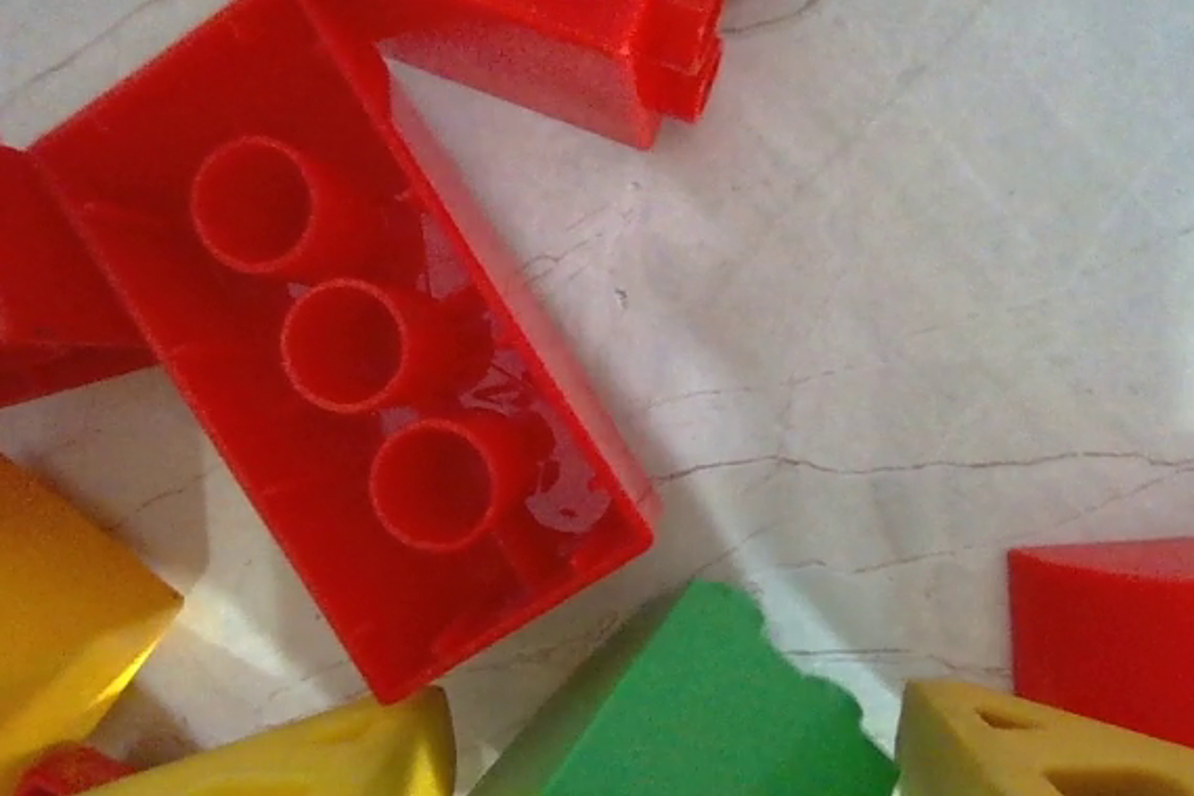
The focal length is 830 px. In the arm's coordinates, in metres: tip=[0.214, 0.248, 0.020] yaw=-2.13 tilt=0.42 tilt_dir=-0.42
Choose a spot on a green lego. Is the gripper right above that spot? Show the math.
Green lego: at (696, 780)
Spot straight below the gripper: (673, 728)
Error right in the picture ≈ 0.004 m
Error up in the picture ≈ 0.000 m
Picture right, in the arm's axes = (cos(yaw), sin(yaw)) = (cos(-2.13), sin(-2.13)) = (-0.531, -0.848)
Picture up, in the arm's axes = (-sin(yaw), cos(yaw)) = (0.848, -0.531)
Move = error right × picture right + error up × picture up = 0.004 × (-0.531, -0.848) + 0.000 × (0.848, -0.531) = (-0.002, -0.003) m
Target = tip + move = (0.214, 0.248) + (-0.002, -0.003) = (0.212, 0.245) m
Distance to move = √((-0.002)² + (-0.003)²) = 0.004 m
Lined up (within 0.02 m)? 0.004 < 0.02, so yes
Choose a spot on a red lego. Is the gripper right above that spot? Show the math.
Red lego: at (575, 15)
Spot straight below the gripper: (673, 728)
Error right in the picture ≈ -0.006 m
Error up in the picture ≈ 0.070 m
Picture right, in the arm's axes = (cos(yaw), sin(yaw)) = (cos(-2.13), sin(-2.13)) = (-0.531, -0.848)
Picture up, in the arm's axes = (-sin(yaw), cos(yaw)) = (0.848, -0.531)
Move = error right × picture right + error up × picture up = -0.006 × (-0.531, -0.848) + 0.070 × (0.848, -0.531) = (0.063, -0.032) m
Target = tip + move = (0.214, 0.248) + (0.063, -0.032) = (0.277, 0.216) m
Distance to move = √(0.063² + (-0.032)²) = 0.071 m
Lined up (within 0.02 m)? 0.071 ≥ 0.02, so no
